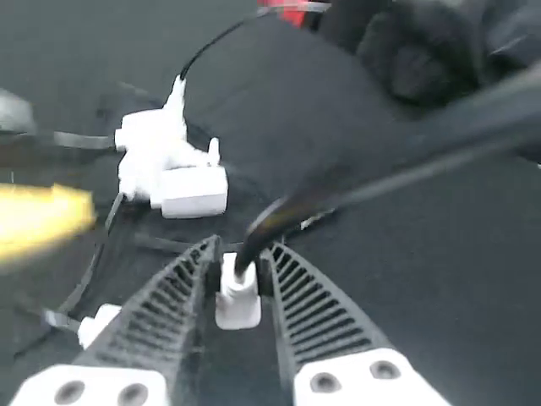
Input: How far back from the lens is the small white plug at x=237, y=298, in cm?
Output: approximately 11.8 cm
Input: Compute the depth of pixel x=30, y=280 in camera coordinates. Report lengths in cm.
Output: approximately 24.7 cm
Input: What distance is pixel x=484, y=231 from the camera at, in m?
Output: approximately 0.330 m
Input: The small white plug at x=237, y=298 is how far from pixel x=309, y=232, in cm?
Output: approximately 19.1 cm
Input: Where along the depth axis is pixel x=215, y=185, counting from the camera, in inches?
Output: approximately 11.2 in
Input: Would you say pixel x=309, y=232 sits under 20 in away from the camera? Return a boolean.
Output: true
